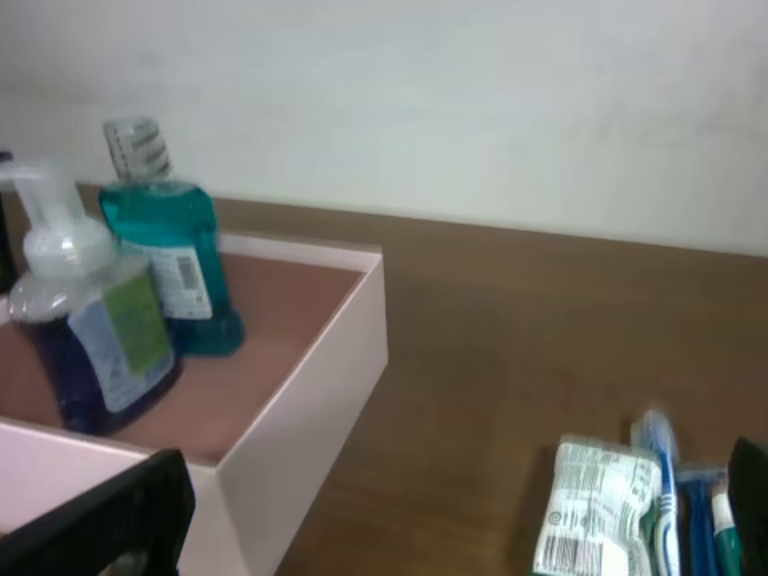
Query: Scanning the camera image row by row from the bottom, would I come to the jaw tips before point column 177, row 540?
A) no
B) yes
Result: A
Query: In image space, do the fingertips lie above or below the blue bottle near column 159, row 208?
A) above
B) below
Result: B
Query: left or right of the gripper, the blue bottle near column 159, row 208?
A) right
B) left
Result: B
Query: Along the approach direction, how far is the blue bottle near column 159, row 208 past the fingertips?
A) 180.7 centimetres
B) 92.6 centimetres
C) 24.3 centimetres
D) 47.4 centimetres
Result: C
